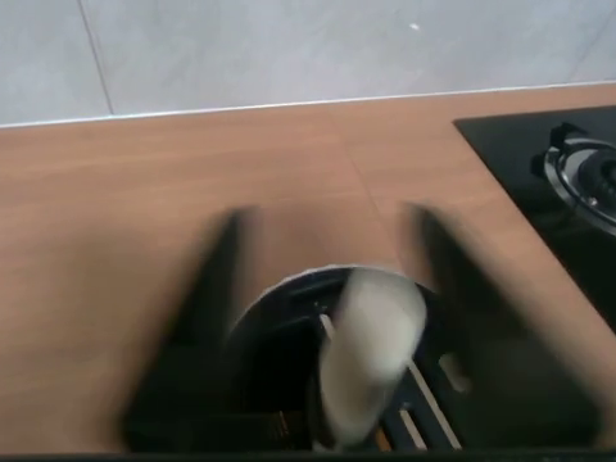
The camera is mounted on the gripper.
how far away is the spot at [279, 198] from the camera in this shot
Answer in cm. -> From the viewpoint of this photo, the spot at [279, 198] is 46.7cm away.
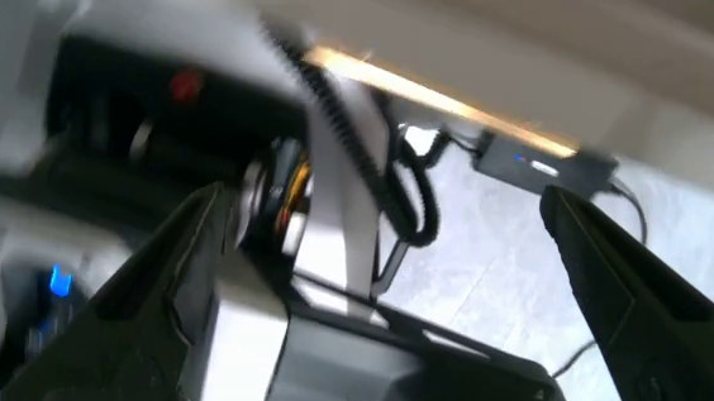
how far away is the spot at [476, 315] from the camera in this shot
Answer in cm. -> From the viewpoint of this photo, the spot at [476, 315] is 91.5cm away.
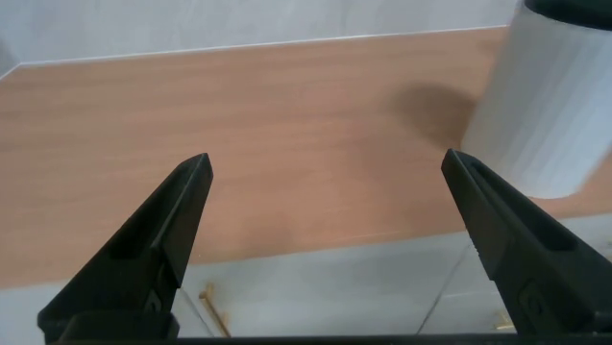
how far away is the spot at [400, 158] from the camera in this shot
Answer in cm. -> From the viewpoint of this photo, the spot at [400, 158] is 39.6cm away.
